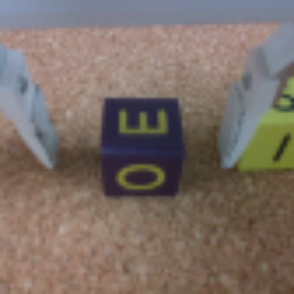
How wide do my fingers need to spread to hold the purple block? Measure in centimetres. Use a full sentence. Width-wise, the purple block comes in at 3.4 centimeters.
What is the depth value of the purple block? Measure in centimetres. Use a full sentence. Seen from the camera, the purple block lies at a depth of 15.5 centimeters.
